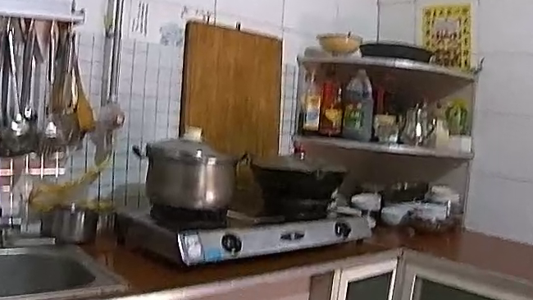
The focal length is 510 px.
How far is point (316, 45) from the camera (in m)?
2.016
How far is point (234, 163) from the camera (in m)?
1.338
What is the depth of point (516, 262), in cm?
142.9
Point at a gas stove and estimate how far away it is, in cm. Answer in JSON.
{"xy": [233, 237], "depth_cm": 122.8}
